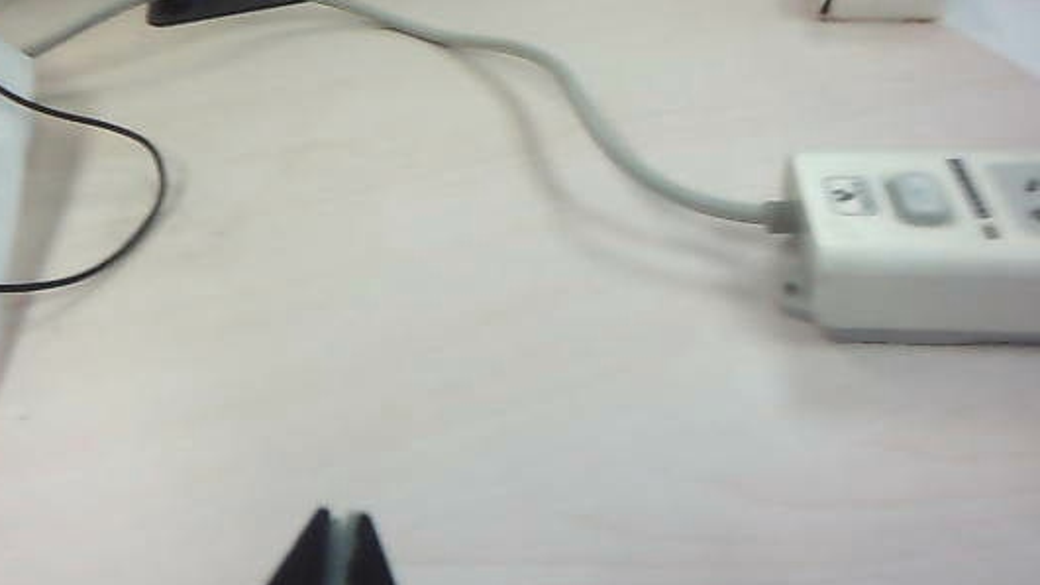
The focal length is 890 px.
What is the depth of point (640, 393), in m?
0.264
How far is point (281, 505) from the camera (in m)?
0.247
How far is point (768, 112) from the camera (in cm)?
37.5
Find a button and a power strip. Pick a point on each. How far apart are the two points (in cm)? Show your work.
Button: pixel (919, 203), depth ≈ 26.4 cm
Power strip: pixel (915, 246), depth ≈ 25.2 cm
Gap across the image ≈ 1.4 cm
Depth gap = 26.4 − 25.2 = 1.2 cm
Distance = √(gap across the image² + depth gap²) = √(1.4² + 1.2²) = 1.8 cm
